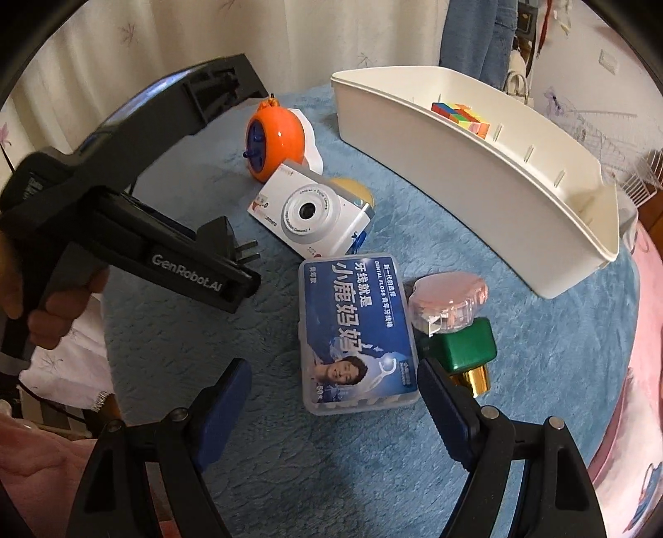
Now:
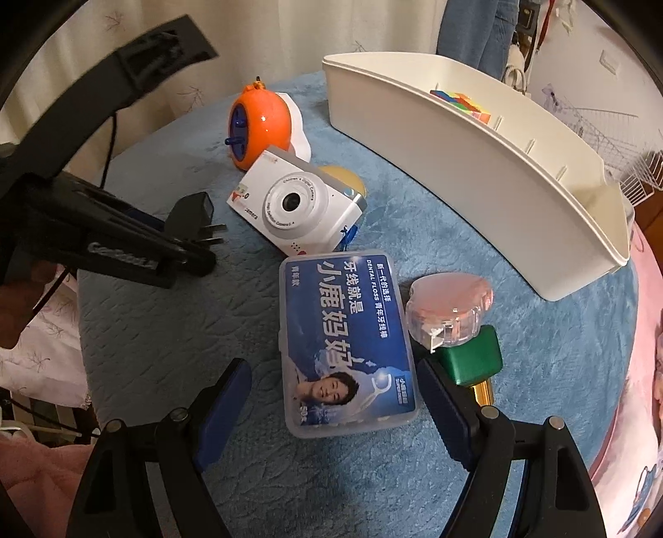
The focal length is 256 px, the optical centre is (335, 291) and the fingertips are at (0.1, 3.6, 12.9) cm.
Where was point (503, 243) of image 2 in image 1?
[500, 245]
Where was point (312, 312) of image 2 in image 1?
[327, 305]
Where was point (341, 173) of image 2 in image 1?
[351, 185]
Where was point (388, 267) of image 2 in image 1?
[393, 267]
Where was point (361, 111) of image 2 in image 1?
[367, 126]
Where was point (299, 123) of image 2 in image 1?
[312, 138]
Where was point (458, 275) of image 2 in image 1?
[458, 274]
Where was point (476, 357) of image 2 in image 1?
[472, 345]
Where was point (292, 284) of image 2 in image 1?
[310, 282]
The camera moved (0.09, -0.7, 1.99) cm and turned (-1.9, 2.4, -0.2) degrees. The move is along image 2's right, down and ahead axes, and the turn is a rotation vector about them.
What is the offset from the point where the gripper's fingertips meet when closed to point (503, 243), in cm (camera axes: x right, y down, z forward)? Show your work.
Same point in image 1: (500, 245)
Lens distortion: large, but it has little effect on this depth
With the camera's turn undone = (500, 245) rotated by (1.9, -2.4, 0.2) degrees = (486, 238)
Disparity in x = 486 - 503 = -17 px
Pixels from centre = 486 - 335 = 151 px
Depth = (focal length * move right - pixels from centre * move ahead) / disparity = (256 * 0.09 - 151 * 1.99) / (-17) = (23.04 - 300.49) / (-17) = -277.45 / (-17) = 16.3 cm
Right of the camera ~ 12.9 cm
Down from the camera ~ -3.7 cm
From the fingertips = (right, down, depth) - fingertips = (12.9, -3.7, 16.3) - (0.1, 3.6, 12.9) = (12.8, -7.3, 3.4) cm
Would the fingertips close on that exact spot? no
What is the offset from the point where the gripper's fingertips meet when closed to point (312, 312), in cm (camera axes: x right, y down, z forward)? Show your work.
Same point in image 1: (327, 305)
Lens distortion: small
With the camera's turn undone = (327, 305) rotated by (1.9, -2.4, 0.2) degrees = (316, 296)
Disparity in y = 296 - 312 = -16 px
Pixels from centre = 296 - 291 = 5 px
Depth = (focal length * move down - pixels from centre * move ahead) / disparity = (256 * (-0.7) - 5 * 1.99) / (-16) = (-179.2 - 9.95) / (-16) = -189.15 / (-16) = 11.8 cm
Right of the camera = (x - centre x) * depth / focal length = (312 - 335) * 11.8 / 256 = -1.1 cm
Down from the camera = (y - centre y) * depth / focal length = (312 - 291) * 11.8 / 256 = 1.0 cm
From the fingertips = (right, down, depth) - fingertips = (-1.1, 1.0, 11.8) - (0.1, 3.6, 12.9) = (-1.2, -2.6, -1.1) cm
Would the fingertips close on that exact spot? no
